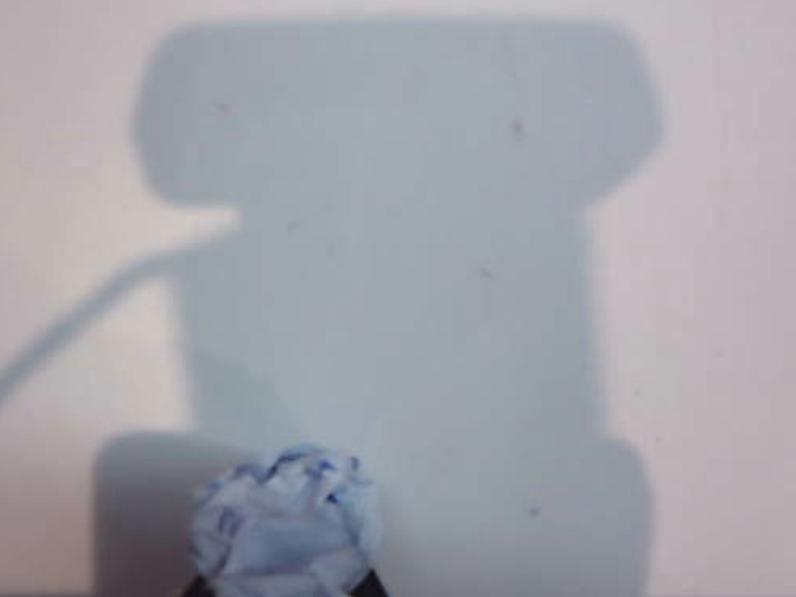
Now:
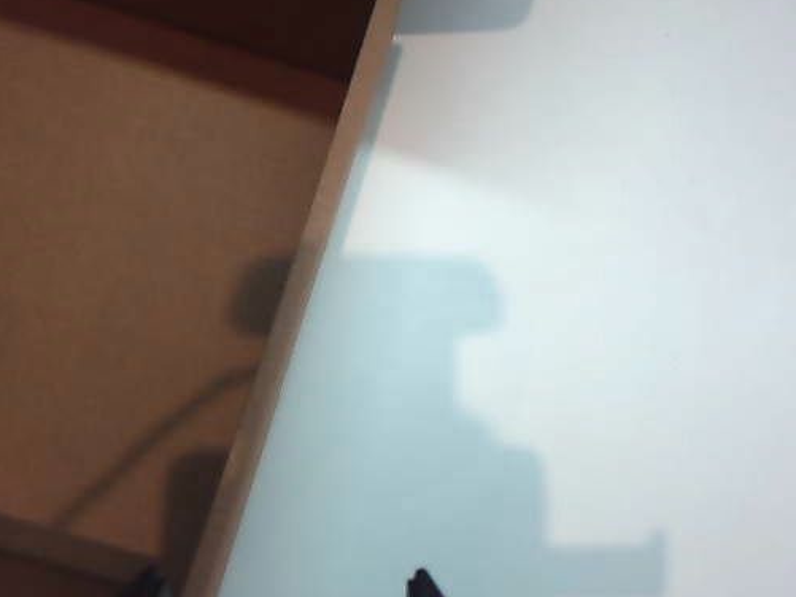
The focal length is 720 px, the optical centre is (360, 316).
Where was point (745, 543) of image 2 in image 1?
out of view
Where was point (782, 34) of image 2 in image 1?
out of view
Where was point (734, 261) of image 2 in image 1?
out of view
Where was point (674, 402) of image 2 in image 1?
out of view
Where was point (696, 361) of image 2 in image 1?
out of view
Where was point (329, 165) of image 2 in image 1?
out of view
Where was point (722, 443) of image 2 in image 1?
out of view
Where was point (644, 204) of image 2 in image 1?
out of view
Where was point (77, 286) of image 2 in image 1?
out of view
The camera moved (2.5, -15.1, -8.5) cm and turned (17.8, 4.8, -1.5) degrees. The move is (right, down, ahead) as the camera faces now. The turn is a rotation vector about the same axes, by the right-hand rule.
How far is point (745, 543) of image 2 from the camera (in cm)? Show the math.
In image 1: out of view, so can't triangulate
Depth by eye ≈ 23.8 cm
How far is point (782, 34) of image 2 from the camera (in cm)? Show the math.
In image 1: out of view, so can't triangulate
Depth by eye ≈ 27.6 cm
